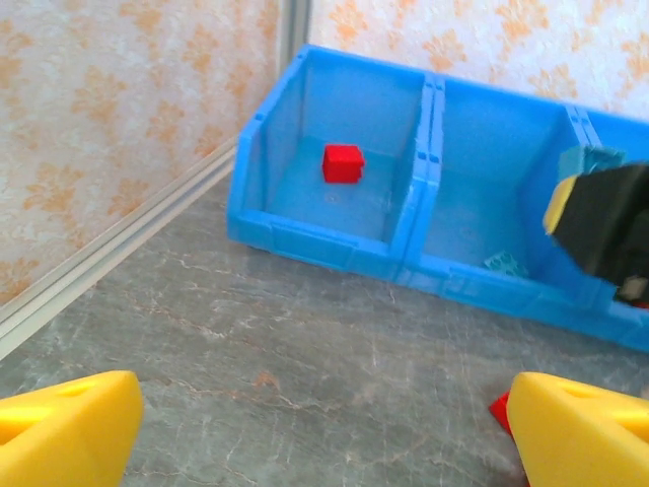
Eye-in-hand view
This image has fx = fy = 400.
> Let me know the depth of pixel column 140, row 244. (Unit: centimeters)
approximately 37.5 centimeters
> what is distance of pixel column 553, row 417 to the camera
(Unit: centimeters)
approximately 7.8 centimeters
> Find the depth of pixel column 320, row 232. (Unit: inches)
approximately 12.9 inches
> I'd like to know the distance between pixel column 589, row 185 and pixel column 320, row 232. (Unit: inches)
approximately 7.3 inches
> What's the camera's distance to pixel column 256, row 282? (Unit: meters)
approximately 0.359 meters
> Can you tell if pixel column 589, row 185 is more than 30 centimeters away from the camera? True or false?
false
